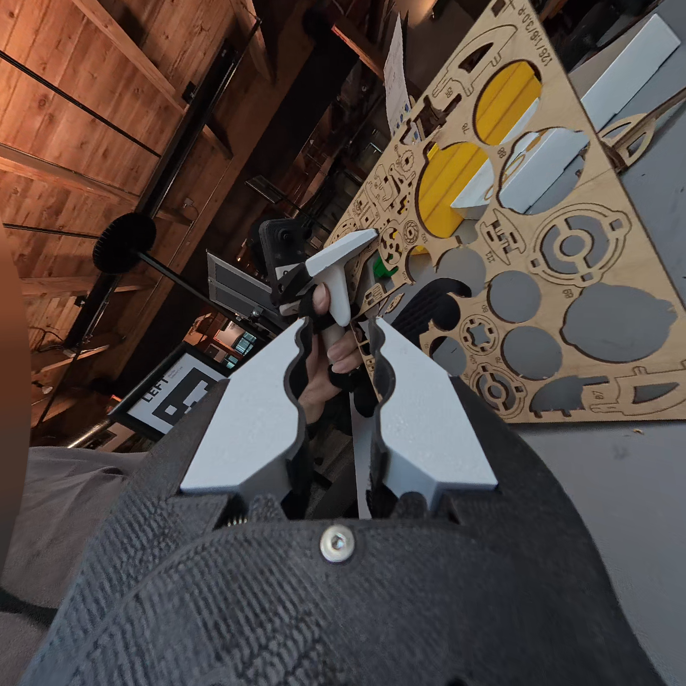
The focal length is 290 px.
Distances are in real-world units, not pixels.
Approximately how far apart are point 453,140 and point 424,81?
249.12 inches

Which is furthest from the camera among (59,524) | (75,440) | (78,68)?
(75,440)

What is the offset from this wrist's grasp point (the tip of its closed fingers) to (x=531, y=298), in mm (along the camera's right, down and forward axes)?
(136, -19, 51)

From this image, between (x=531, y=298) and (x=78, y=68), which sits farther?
(x=78, y=68)

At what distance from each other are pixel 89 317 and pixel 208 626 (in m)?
5.024

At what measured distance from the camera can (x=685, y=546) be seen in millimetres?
82

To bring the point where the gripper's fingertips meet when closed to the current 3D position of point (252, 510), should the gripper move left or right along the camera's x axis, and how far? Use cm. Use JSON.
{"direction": "left", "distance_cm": 1.7}

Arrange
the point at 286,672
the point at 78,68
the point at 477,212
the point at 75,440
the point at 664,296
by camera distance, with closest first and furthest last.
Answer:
the point at 286,672 < the point at 664,296 < the point at 477,212 < the point at 78,68 < the point at 75,440

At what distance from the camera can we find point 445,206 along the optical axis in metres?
0.455

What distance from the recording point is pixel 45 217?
2.872m

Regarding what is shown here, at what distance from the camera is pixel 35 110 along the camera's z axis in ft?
7.448

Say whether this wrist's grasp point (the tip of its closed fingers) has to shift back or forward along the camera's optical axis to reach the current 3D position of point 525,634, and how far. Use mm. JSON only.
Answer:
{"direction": "back", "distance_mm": 113}

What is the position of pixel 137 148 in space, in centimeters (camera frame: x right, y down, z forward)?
(-238.5, -226.0, 334.4)

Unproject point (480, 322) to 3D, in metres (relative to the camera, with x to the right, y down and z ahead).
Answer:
(0.071, -0.011, 0.148)

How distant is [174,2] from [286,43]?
2.082 metres

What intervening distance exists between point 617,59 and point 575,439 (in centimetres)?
33.1

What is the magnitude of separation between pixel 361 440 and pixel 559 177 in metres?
0.329

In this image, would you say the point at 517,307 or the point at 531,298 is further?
the point at 531,298

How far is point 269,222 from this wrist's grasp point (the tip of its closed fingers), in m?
0.203

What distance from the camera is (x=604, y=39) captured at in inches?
16.35

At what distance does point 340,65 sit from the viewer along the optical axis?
4.376 m

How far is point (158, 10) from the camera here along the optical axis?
261.2 cm

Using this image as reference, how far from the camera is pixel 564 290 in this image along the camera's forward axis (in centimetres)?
11.6

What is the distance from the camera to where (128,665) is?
38 millimetres

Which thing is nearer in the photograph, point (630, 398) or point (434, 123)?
point (630, 398)

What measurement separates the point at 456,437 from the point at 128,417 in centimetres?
77.7

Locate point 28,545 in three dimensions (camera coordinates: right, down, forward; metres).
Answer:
(-0.233, 0.150, 0.213)
